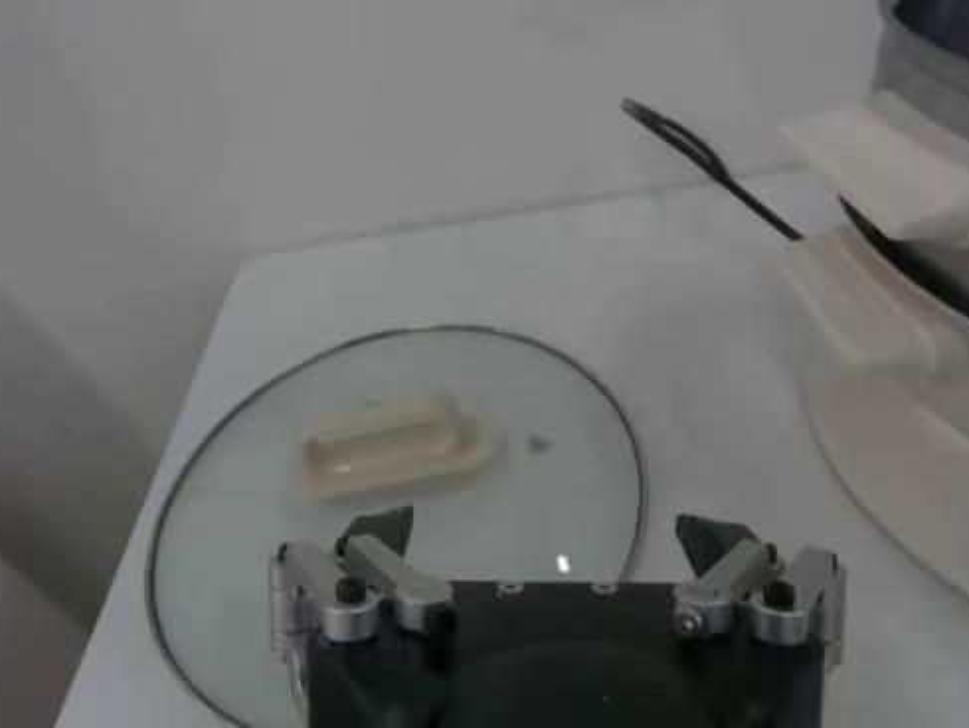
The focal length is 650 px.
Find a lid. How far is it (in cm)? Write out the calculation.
Position in the image: (449, 420)
Opposite edges: (148, 611), (613, 401)
Size in the image = sqrt((613 - 148)^2 + (611 - 401)^2) = 510 px
Physical size ≈ 28.1 cm
Distance = focal length * physical size / size in the image = 650 * 28.1 / 510 = 35.8 cm
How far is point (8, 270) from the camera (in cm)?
56.8
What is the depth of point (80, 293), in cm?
58.9
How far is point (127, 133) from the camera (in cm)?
51.2
